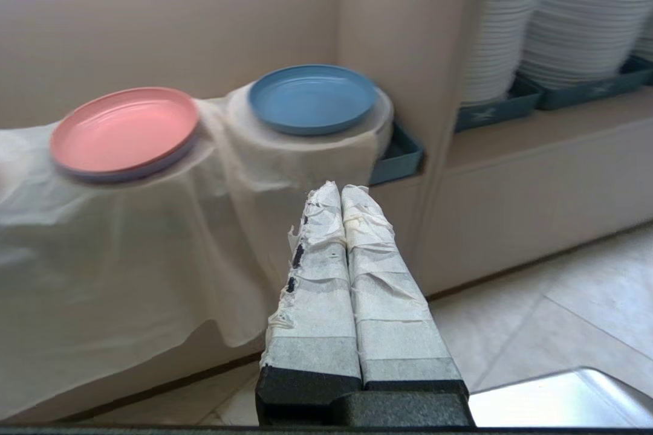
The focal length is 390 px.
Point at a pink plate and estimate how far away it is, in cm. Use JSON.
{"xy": [130, 127], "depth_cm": 55.9}
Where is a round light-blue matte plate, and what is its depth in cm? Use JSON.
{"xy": [310, 100], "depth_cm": 62.1}
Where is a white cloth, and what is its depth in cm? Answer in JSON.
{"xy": [79, 273], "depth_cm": 47.3}
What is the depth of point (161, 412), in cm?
76.2
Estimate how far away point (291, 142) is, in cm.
54.2
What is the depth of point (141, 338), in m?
0.532
